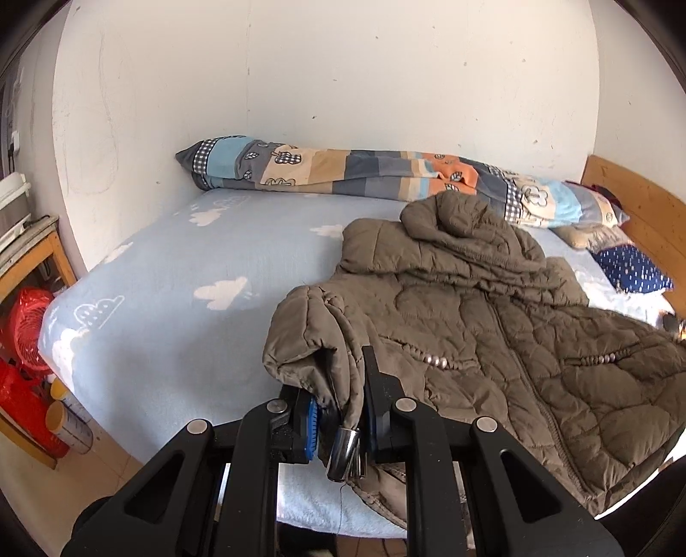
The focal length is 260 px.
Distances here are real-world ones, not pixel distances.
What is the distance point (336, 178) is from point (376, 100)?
599mm

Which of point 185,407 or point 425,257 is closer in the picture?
point 185,407

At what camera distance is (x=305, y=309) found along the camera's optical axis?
10.1 cm

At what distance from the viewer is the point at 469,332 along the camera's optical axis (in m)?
0.322

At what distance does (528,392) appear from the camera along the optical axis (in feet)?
0.796

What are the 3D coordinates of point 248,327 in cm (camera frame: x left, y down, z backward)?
(13.4, 6.0, -36.3)

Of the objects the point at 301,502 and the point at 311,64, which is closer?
the point at 301,502

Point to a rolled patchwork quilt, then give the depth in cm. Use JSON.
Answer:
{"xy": [365, 171], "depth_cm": 81.9}

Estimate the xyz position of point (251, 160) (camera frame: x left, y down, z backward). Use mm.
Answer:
(305, -430, -796)

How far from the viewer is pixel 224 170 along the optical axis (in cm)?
81.3

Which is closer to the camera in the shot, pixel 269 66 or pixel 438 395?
pixel 438 395

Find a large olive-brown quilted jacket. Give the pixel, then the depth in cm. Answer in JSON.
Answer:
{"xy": [492, 325], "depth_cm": 33.1}

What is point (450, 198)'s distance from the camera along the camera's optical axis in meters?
0.482

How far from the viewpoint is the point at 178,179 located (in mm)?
789

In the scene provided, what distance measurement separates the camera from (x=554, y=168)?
1008mm

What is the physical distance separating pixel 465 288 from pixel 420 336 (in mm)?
147

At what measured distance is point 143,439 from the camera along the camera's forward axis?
20.3 centimetres

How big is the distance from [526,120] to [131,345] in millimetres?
1704

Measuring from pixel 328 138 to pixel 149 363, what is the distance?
4.110 ft
